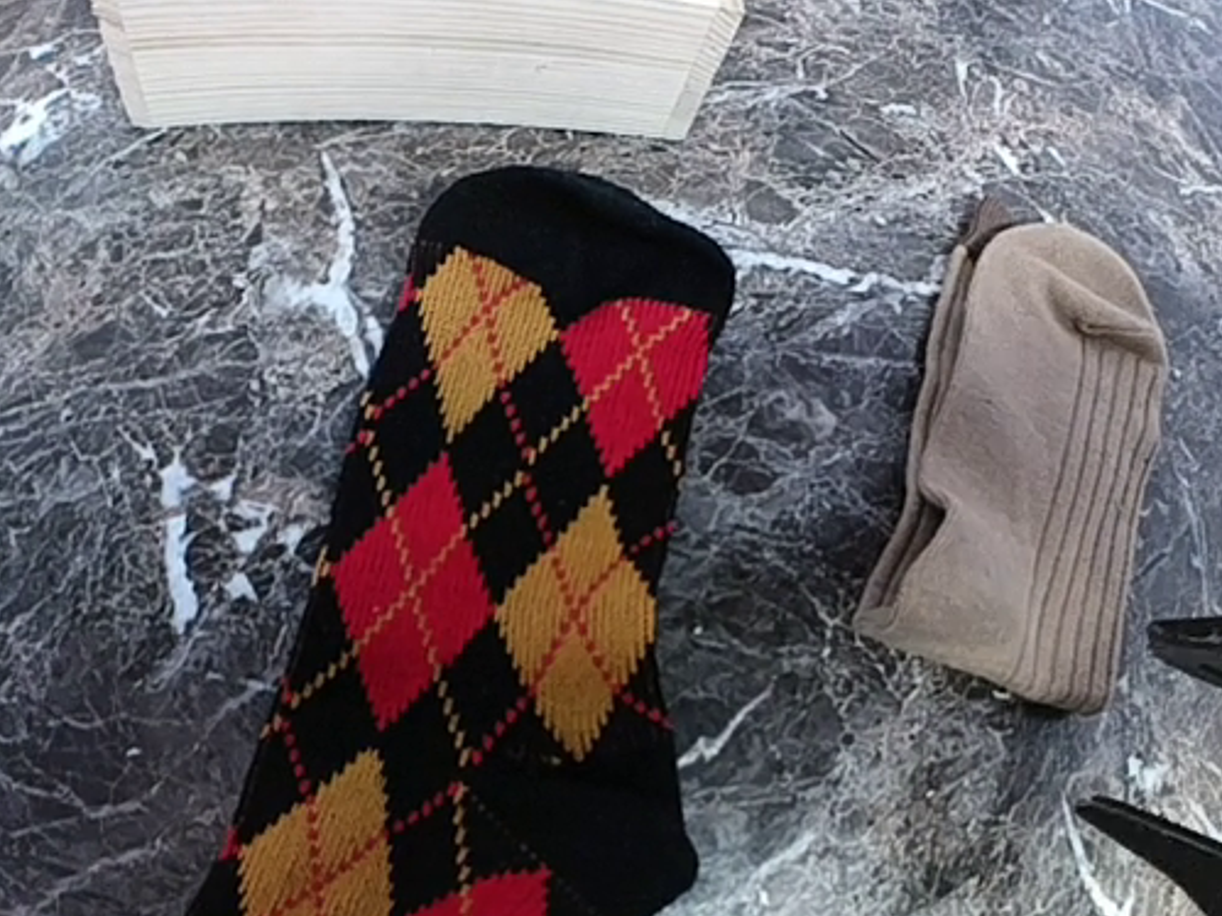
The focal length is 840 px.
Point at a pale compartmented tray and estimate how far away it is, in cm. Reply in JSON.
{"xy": [557, 52], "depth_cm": 18.5}
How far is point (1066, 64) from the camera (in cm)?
28.7
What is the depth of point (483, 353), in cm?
18.9
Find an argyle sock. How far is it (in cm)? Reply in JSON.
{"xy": [459, 821], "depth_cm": 16.1}
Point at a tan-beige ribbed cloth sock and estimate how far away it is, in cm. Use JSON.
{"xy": [997, 584], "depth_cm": 19.2}
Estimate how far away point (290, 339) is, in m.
0.186
